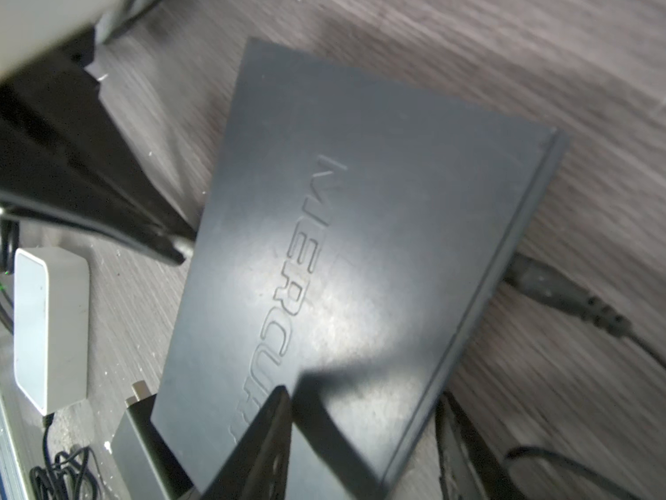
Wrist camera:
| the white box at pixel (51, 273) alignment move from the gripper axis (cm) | left: 21.6, down: 2.4 |
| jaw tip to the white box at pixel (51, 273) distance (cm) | 24.4 |
